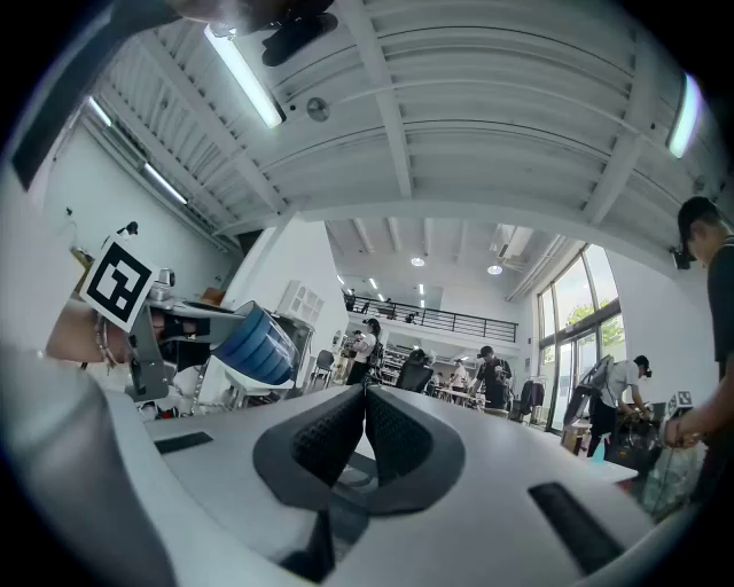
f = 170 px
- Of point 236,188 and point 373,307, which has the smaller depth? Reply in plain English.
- Point 236,188, I think.
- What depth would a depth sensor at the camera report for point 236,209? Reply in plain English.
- Its depth is about 2.74 meters.
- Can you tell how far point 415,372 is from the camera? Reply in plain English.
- 1.72 meters.
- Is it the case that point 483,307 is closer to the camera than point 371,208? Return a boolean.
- False
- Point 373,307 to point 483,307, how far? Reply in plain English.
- Approximately 4.88 meters.
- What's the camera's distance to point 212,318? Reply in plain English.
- 0.16 meters or so.
